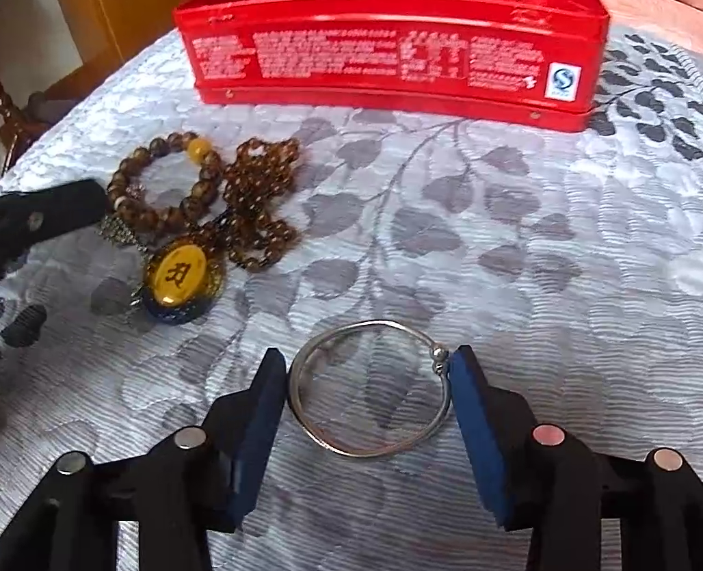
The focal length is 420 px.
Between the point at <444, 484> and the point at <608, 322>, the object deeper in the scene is the point at <608, 322>.
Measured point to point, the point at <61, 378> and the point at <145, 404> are 4.7 cm apart.
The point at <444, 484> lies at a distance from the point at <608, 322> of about 8.1 cm.
